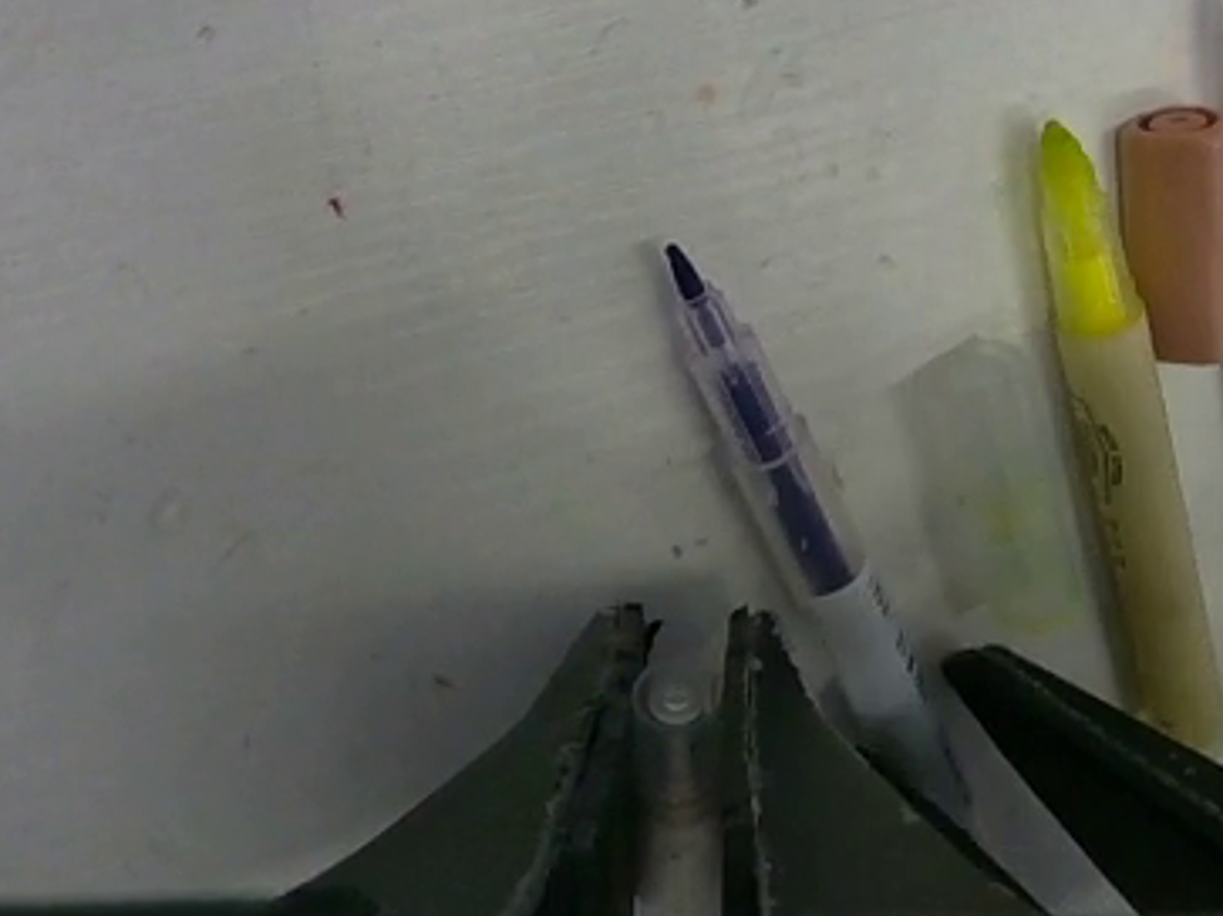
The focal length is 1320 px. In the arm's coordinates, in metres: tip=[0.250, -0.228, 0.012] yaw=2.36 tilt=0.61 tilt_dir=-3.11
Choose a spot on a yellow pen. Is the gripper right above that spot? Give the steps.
Yellow pen: at (1116, 405)
Where the gripper would land: (688, 597)
Gap right in the image ≈ 0.055 m
Gap up in the image ≈ 0.016 m
Image right, in the arm's axes = (cos(yaw), sin(yaw)) = (cos(2.36), sin(2.36)) = (-0.710, 0.704)
Image up, in the arm's axes = (-sin(yaw), cos(yaw)) = (-0.704, -0.710)
Move = gap right × image right + gap up × image up = 0.055 × (-0.710, 0.704) + 0.016 × (-0.704, -0.710) = (-0.050, 0.027) m
New position = tip + move = (0.250, -0.228) + (-0.050, 0.027) = (0.200, -0.201) m
Distance to move = √((-0.050)² + 0.027²) = 0.057 m
Lined up (within 0.02 m)? 0.057 ≥ 0.02, so no
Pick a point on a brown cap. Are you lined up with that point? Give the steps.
Brown cap: at (1177, 143)
Where the gripper would land: (688, 597)
Gap right in the image ≈ 0.058 m
Gap up in the image ≈ 0.049 m
Image right, in the arm's axes = (cos(yaw), sin(yaw)) = (cos(2.36), sin(2.36)) = (-0.710, 0.704)
Image up, in the arm's axes = (-sin(yaw), cos(yaw)) = (-0.704, -0.710)
Move = gap right × image right + gap up × image up = 0.058 × (-0.710, 0.704) + 0.049 × (-0.704, -0.710) = (-0.076, 0.006) m
New position = tip + move = (0.250, -0.228) + (-0.076, 0.006) = (0.174, -0.222) m
Distance to move = √((-0.076)² + 0.006²) = 0.076 m
Lined up (within 0.02 m)? 0.076 ≥ 0.02, so no
